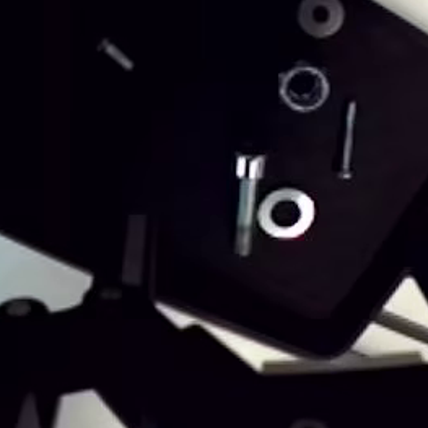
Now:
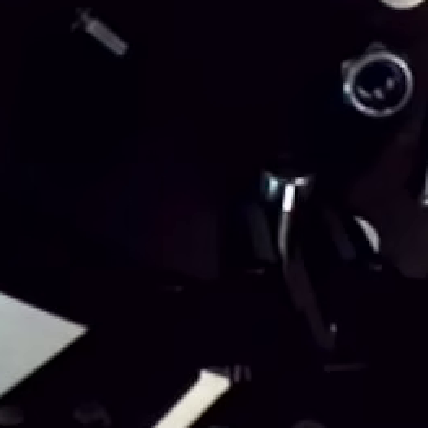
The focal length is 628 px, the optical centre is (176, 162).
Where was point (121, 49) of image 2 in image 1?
[129, 66]
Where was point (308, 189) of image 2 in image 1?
[264, 164]
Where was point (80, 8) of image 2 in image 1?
[102, 38]
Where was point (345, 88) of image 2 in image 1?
[281, 91]
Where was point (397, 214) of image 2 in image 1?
[324, 184]
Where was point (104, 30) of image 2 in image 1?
[118, 52]
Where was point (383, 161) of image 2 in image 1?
[312, 147]
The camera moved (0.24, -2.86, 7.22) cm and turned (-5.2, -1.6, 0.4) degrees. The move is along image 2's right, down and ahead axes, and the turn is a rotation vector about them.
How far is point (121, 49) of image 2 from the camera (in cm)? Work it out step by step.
In image 1: (129, 66)
Lens distortion: small
Without the rotation = (129, 66) rotated by (5.2, 1.6, -0.4) degrees = (145, 7)
Shift in y = 7 - 49 = -42 px
Pixels from centre = 7 - 162 = -155 px
Depth = (focal length × move down - pixels from centre × move ahead) / shift = (628 × (-2.86) - (-155) × 7.22) / (-42) = (-1796.08 - (-1119.1)) / (-42) = -676.98 / (-42) = 16.1 cm
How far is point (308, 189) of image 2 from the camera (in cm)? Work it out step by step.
In image 1: (264, 164)
Lens distortion: small
Without the rotation = (264, 164) rotated by (5.2, 1.6, -0.4) degrees = (282, 106)
Shift in y = 106 - 189 = -83 px
Pixels from centre = 106 - 162 = -56 px
Depth = (focal length × move down - pixels from centre × move ahead) / shift = (628 × (-2.86) - (-56) × 7.22) / (-83) = (-1796.08 - (-404.32)) / (-83) = -1391.76 / (-83) = 16.8 cm
